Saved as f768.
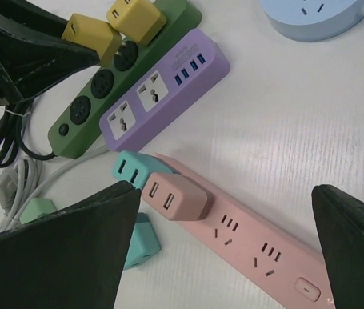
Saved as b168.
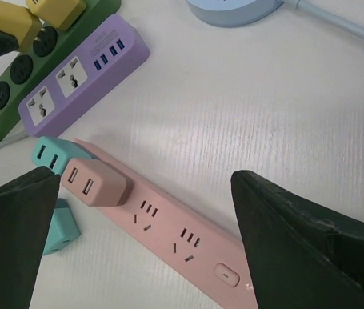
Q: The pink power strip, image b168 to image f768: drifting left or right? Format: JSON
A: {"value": "right"}
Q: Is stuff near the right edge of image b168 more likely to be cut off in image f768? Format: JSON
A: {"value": "yes"}
